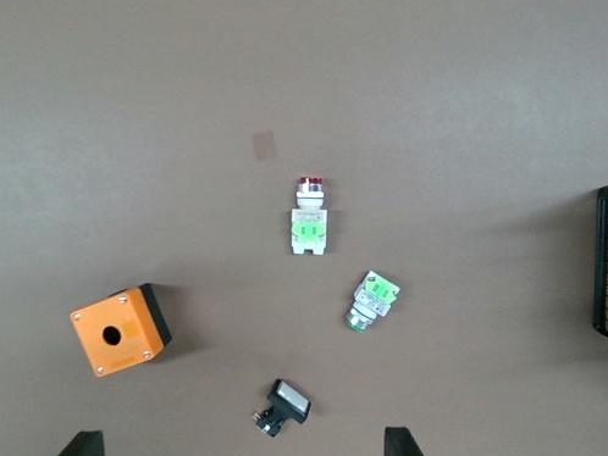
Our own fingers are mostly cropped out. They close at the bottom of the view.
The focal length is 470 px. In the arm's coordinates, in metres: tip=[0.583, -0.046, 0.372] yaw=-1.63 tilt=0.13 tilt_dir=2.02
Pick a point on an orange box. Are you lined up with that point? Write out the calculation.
Orange box: at (122, 329)
Where the gripper would land: (305, 265)
Gap right in the picture ~ -0.192 m
Gap up in the picture ~ -0.058 m
Picture right, in the arm's axes = (cos(yaw), sin(yaw)) = (cos(-1.63), sin(-1.63)) = (-0.059, -0.998)
Picture up, in the arm's axes = (-sin(yaw), cos(yaw)) = (0.998, -0.059)
Move = gap right * picture right + gap up * picture up = -0.192 * (-0.059, -0.998) + (-0.058) * (0.998, -0.059) = (-0.047, 0.195) m
Goal = tip + move = (0.583, -0.046) + (-0.047, 0.195) = (0.536, 0.149) m
Length of the move = sqrt((-0.047)**2 + 0.195**2) = 0.201 m
Lined up (within 0.02 m)? 0.201 >= 0.02, so no
